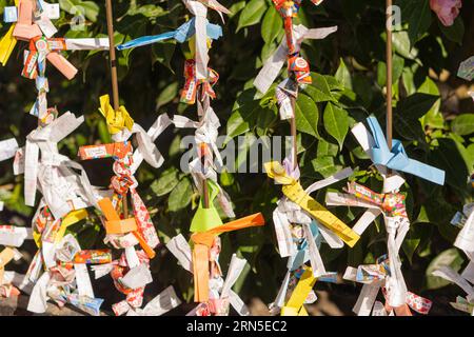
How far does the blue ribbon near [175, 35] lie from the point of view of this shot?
Looks like 1.42 m.

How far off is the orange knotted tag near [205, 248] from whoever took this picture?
I'd say 1.47 m.

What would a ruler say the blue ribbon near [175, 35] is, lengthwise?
0.14 m end to end.

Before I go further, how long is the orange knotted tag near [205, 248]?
I'd guess 0.15 m.

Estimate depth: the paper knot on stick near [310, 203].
The paper knot on stick near [310, 203] sits about 1.43 m away.

